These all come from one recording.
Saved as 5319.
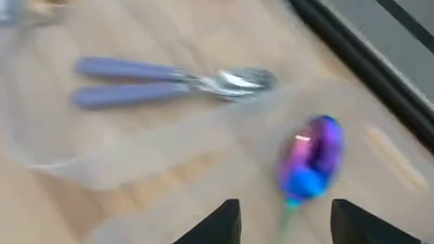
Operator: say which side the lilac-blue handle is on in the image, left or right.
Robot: left
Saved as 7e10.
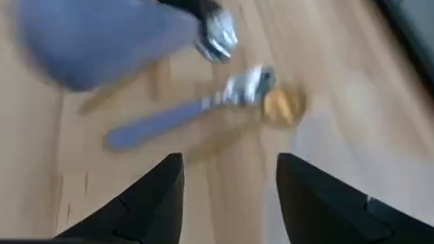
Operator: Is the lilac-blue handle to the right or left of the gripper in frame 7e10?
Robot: left
